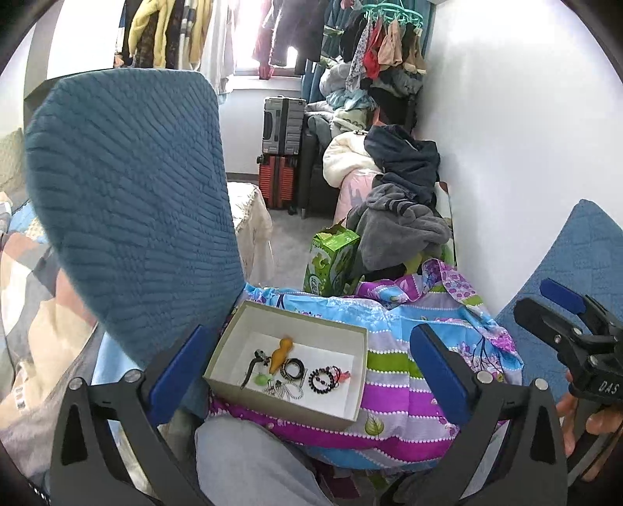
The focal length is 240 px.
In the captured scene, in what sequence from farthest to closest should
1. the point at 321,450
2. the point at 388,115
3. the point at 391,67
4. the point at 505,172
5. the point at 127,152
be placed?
the point at 388,115 > the point at 391,67 > the point at 505,172 > the point at 321,450 > the point at 127,152

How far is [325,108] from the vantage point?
4.700 feet

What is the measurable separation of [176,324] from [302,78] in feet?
6.463

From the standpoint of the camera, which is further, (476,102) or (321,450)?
(476,102)

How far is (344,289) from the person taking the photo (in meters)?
1.182

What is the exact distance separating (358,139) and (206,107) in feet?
3.303

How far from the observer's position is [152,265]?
232mm

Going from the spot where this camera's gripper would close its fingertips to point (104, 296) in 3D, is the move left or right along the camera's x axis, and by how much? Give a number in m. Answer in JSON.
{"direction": "left", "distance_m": 0.177}

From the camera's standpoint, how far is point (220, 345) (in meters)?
0.367

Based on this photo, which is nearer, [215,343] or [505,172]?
[215,343]

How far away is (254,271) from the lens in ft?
3.062

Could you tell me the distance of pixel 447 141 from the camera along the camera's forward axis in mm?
982

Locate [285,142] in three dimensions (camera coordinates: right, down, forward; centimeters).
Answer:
(-15.1, -75.0, 144.3)

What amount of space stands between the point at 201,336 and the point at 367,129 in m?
1.429

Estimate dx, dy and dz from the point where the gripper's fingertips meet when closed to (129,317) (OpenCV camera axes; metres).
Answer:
(-0.179, 0.026, 0.054)

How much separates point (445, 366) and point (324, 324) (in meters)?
0.368

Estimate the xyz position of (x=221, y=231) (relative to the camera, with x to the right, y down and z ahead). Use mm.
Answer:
(-165, -47, 432)

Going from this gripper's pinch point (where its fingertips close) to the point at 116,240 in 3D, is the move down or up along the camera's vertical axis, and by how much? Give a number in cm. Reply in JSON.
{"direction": "up", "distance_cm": 5.0}

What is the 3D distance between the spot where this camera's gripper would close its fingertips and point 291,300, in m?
0.467

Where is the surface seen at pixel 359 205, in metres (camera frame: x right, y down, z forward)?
(0.220, -0.223, 1.013)

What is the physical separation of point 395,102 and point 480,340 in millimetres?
1395

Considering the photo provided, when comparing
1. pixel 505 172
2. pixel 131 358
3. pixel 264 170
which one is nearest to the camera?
pixel 131 358

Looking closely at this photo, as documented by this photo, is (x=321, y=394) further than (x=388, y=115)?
No

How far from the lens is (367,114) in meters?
1.268

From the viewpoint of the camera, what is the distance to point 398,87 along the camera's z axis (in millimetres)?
1102

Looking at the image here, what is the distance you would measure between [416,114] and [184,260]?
165.6 centimetres

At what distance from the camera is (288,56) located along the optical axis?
2.928 feet
